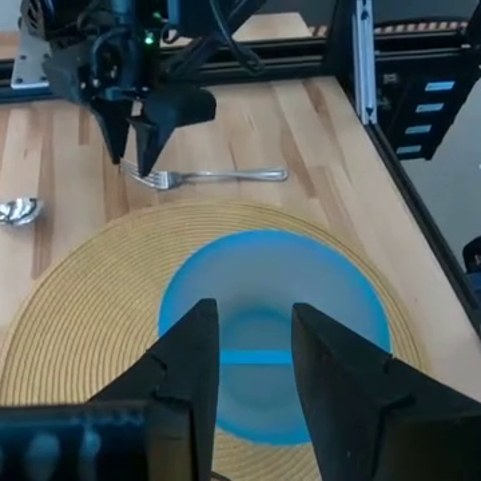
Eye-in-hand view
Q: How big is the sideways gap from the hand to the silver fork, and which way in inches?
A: 2.9 inches left, more or less.
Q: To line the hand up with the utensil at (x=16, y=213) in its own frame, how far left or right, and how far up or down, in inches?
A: Move the gripper 8.6 inches left and 2.5 inches down.
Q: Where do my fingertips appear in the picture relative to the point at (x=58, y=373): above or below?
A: In the picture, the fingertips are above the point at (x=58, y=373).
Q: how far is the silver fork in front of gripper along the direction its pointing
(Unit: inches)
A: Estimated 15.3 inches.
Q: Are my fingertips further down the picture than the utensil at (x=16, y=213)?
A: Yes.
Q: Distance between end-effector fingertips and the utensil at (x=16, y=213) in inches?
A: It measures 15.7 inches.
